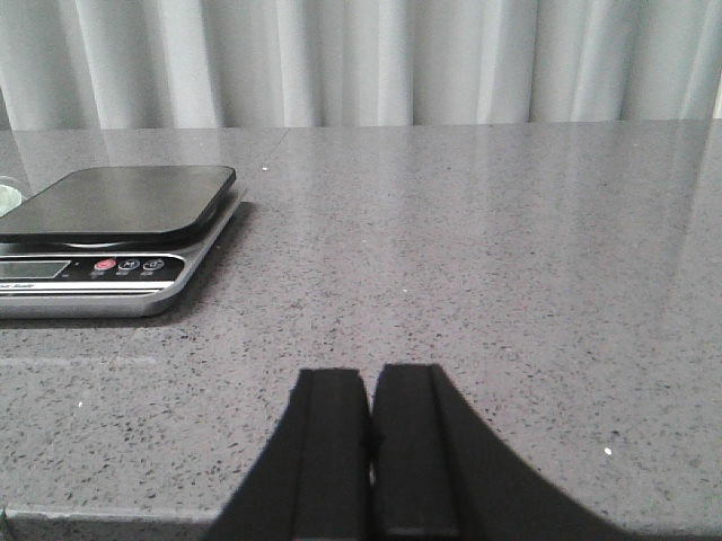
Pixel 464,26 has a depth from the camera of 733 millimeters.
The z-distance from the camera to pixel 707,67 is 726 millimeters.
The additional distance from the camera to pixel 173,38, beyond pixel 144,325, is 434 millimeters.
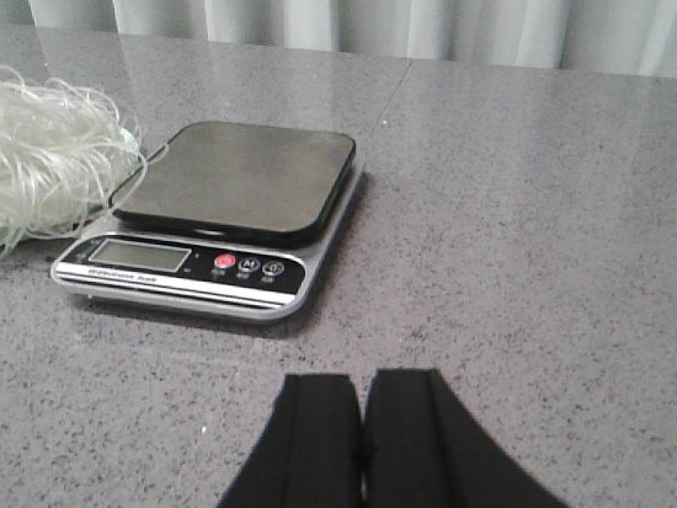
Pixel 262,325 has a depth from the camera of 340 millimeters.
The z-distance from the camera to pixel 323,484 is 79 millimeters.
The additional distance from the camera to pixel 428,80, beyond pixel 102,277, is 329 millimeters.
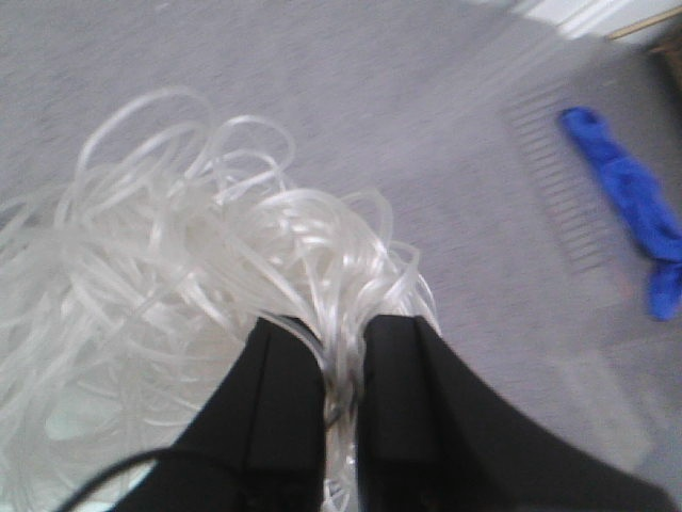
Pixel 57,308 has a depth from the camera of 215 millimeters.
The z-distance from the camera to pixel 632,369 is 691 millimeters.
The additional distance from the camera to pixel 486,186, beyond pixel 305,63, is 126 millimeters.
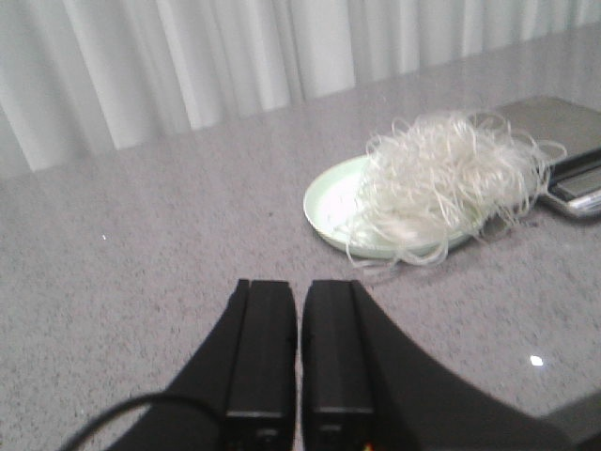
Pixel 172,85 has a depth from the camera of 769 millimeters.
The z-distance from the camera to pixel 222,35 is 763 millimeters.
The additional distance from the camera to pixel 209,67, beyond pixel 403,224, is 378 millimeters.
